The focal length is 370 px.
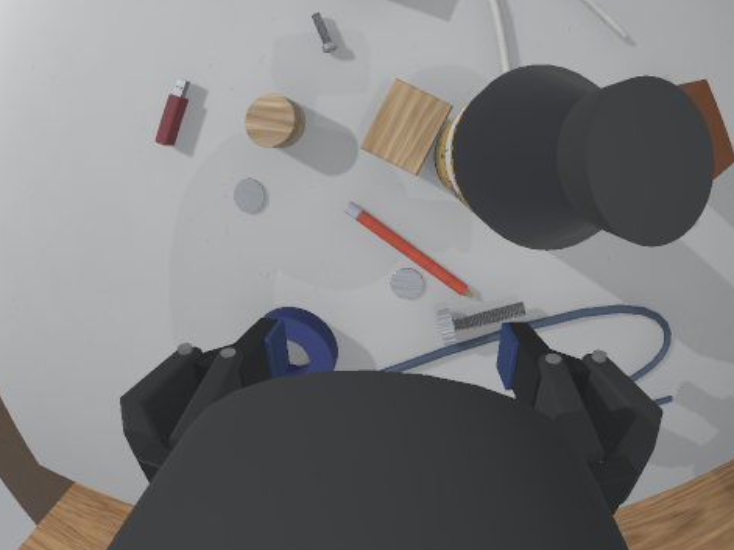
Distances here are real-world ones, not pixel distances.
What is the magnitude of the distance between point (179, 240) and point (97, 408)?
272mm

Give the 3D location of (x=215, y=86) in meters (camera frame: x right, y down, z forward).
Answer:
(-0.107, -0.128, 0.218)

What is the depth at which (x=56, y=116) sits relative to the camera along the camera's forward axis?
238 mm

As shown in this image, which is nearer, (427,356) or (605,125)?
(605,125)

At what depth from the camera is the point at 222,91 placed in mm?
219

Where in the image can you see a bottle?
(603, 158)

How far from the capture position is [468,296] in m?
0.237

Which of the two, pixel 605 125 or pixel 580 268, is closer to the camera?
pixel 605 125

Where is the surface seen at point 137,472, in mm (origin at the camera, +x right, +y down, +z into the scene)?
(-298, 258, 368)

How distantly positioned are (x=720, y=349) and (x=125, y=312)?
0.556m

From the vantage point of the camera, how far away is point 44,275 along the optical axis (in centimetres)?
29.3

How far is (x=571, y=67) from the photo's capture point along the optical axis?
0.186m

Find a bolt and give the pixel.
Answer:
(476, 320)

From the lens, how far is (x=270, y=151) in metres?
0.228

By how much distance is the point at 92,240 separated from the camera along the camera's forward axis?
0.269 metres

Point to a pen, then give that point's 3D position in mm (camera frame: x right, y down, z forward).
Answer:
[407,250], at (25, -16, 229)

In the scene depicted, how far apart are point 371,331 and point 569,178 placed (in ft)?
0.695

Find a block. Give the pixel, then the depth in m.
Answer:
(405, 126), 0.168 m

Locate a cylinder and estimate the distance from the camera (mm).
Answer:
(275, 122), 199 mm

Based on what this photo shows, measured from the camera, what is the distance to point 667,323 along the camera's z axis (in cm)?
22.5

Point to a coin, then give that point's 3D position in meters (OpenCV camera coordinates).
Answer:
(407, 282), at (0.027, 0.005, 0.242)

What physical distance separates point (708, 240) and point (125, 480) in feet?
2.318
